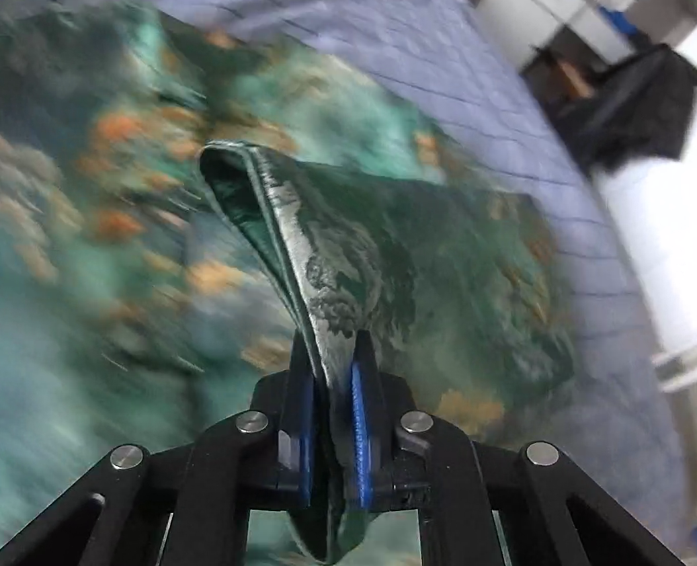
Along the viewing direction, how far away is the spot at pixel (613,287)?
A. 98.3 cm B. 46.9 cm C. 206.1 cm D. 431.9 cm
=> B
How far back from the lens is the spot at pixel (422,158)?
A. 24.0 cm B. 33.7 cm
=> B
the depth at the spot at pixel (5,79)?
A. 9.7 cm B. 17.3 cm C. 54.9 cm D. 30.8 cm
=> B
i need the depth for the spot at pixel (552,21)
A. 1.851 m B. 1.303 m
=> B
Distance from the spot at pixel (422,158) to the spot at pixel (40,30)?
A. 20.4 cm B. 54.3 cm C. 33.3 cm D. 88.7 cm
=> C
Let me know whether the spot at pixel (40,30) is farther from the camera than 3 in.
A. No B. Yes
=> B
